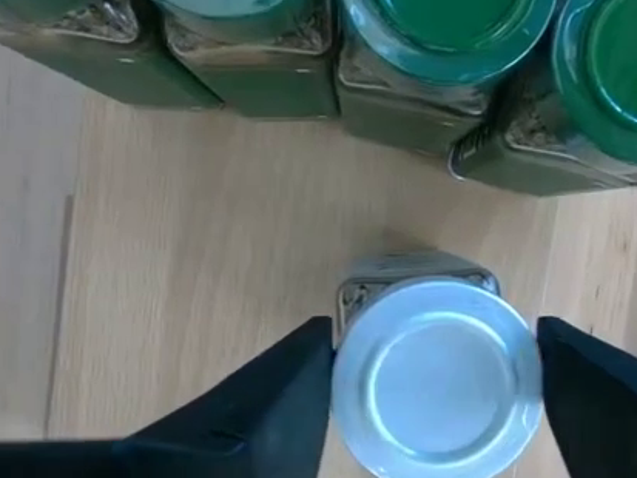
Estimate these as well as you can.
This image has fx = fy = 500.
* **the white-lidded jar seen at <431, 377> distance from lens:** 96 mm
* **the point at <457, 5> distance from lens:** 95 mm
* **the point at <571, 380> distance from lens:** 82 mm
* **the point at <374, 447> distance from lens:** 96 mm
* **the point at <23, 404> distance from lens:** 268 mm
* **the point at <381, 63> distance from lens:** 101 mm
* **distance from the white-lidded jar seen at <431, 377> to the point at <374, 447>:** 18 mm
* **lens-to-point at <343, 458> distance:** 214 mm
